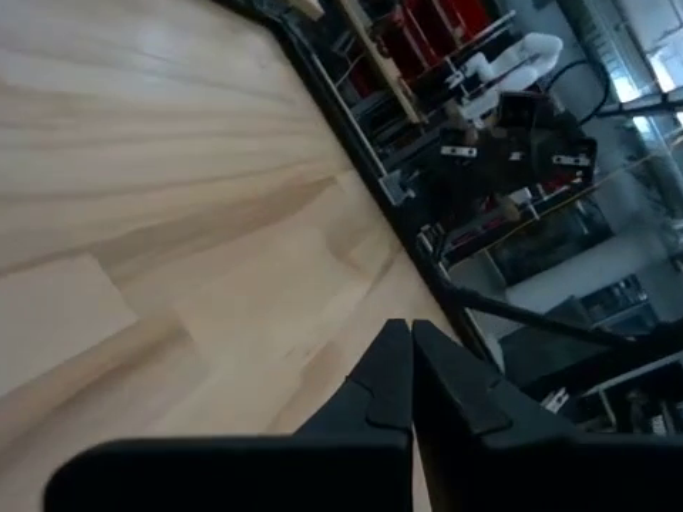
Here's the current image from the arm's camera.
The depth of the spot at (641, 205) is 413.1 centimetres.
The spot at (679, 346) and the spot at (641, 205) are 426.7 centimetres apart.
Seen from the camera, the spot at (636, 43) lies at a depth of 358.1 centimetres.
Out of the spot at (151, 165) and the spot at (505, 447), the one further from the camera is the spot at (151, 165).
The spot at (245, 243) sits 36.0 centimetres from the camera.
